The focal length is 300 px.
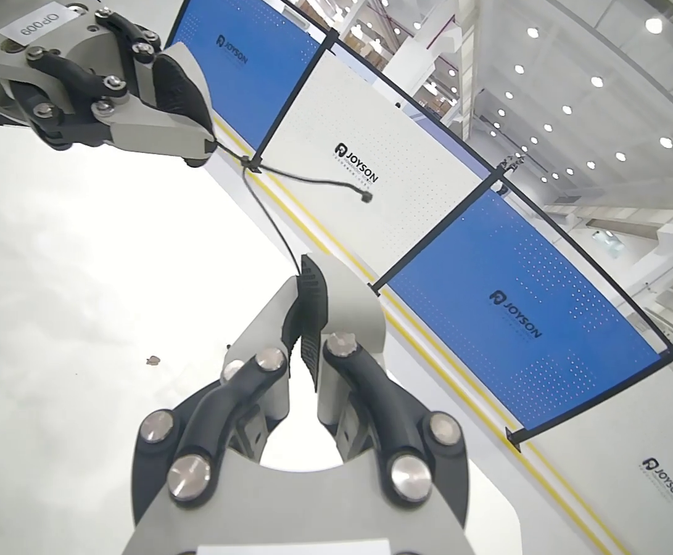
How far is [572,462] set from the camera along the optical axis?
1.971 meters

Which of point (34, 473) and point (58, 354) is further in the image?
point (58, 354)

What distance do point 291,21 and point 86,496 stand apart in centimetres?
205.0

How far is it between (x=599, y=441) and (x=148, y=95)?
2591mm

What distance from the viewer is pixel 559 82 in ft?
15.910

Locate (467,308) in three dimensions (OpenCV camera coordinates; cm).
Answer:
(78.7, 19.6, 191.4)

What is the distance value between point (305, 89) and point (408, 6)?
16.455ft

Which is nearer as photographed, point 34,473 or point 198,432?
point 198,432

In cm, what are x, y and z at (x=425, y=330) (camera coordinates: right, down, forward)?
(56.7, 35.0, 204.3)

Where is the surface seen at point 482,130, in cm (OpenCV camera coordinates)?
(315.0, -314.8, 647.4)

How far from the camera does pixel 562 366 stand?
182.5 cm

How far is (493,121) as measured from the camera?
20.901 feet

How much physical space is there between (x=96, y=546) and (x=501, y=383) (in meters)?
2.189

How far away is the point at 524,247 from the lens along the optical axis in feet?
5.644

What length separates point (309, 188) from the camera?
200.2 centimetres

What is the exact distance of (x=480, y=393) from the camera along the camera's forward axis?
2035 millimetres

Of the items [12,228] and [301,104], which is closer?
[12,228]

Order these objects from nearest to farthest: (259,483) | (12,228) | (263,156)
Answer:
(259,483)
(12,228)
(263,156)

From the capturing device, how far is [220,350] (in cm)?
36.4

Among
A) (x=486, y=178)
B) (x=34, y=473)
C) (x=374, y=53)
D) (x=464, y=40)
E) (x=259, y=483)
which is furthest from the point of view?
(x=374, y=53)

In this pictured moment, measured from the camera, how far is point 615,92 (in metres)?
4.298

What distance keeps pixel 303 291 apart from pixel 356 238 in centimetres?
193.0

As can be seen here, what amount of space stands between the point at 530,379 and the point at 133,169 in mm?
2221
